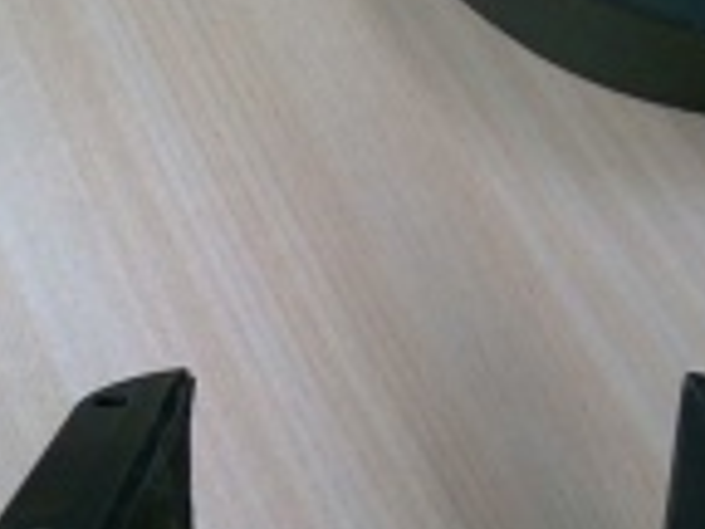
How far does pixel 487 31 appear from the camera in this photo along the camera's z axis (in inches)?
7.34

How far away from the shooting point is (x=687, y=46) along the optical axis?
0.15 m

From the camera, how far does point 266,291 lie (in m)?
0.18

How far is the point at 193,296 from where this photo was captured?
0.18 metres

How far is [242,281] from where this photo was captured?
18.2 centimetres

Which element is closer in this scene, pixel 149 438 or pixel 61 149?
pixel 149 438

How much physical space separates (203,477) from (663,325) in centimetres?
7.9

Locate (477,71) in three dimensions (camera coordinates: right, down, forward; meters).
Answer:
(0.021, -0.032, 0.185)

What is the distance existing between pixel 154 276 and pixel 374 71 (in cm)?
5.2

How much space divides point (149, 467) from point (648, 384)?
106 millimetres

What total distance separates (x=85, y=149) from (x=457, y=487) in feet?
0.29

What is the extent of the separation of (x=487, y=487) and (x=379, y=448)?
0.02 meters

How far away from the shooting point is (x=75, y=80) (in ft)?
0.64

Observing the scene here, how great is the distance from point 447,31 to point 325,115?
0.083ft

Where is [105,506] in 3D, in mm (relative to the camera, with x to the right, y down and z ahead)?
(-18, 18, 75)

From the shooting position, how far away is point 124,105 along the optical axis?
19.2 centimetres

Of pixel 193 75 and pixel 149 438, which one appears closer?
pixel 149 438

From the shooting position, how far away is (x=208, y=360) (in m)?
0.18

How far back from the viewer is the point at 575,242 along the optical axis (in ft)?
0.58

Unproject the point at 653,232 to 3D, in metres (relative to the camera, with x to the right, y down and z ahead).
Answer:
(0.049, -0.005, 0.175)
